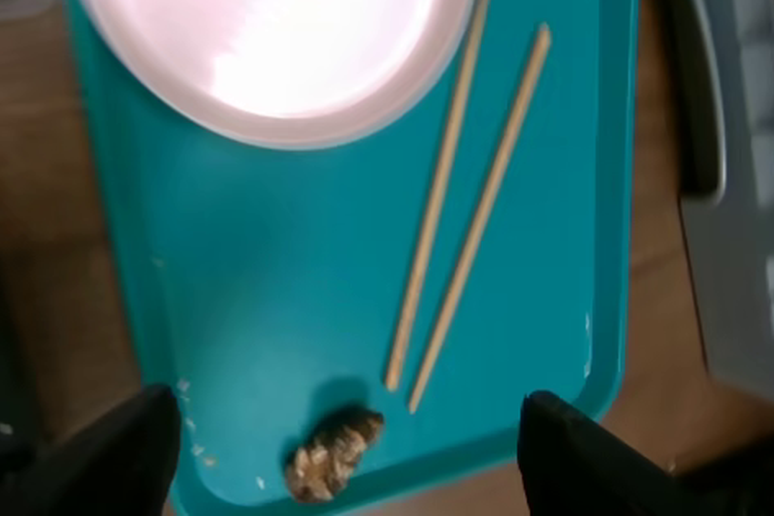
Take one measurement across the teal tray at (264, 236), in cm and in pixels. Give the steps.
True size ≈ 30.6 cm
Opposite edges: (117, 264), (629, 185)
Apparent size = √((629 − 117)² + (264 − 185)²) = 518 px
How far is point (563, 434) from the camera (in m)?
0.077
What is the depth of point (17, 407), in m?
0.262
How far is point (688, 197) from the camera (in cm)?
36.5
